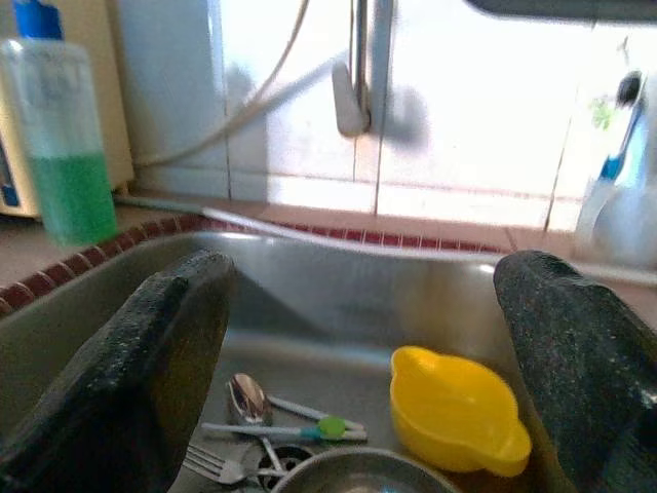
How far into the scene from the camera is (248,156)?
0.503 meters

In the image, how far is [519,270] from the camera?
0.091 metres

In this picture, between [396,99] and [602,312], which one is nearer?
[602,312]

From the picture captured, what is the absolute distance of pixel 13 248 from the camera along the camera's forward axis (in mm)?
363

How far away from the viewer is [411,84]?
1.440 ft

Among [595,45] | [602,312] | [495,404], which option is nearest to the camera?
[602,312]

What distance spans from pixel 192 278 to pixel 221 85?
0.456 m

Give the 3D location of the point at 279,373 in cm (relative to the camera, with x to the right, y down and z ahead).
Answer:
(-5.2, 14.2, 44.4)

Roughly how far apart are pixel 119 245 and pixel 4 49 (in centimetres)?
17.9

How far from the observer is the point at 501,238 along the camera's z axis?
0.426 metres

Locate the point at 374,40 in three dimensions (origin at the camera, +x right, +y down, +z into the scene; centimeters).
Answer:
(4.8, -20.9, 42.5)

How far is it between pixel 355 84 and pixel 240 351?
311 millimetres

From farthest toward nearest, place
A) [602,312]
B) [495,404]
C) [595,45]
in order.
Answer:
[595,45] → [495,404] → [602,312]

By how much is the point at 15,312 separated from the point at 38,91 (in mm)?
173

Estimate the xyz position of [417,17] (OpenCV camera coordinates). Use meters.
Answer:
(0.091, -0.228, 0.417)

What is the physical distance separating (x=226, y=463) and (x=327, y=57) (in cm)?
41.0

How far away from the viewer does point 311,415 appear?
0.392m

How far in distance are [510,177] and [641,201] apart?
0.439 feet

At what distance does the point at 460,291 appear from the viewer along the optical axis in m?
0.402

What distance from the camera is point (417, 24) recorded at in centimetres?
41.8

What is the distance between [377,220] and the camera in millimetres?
470

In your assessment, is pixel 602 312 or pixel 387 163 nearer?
pixel 602 312

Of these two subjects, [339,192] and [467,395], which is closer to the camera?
[467,395]
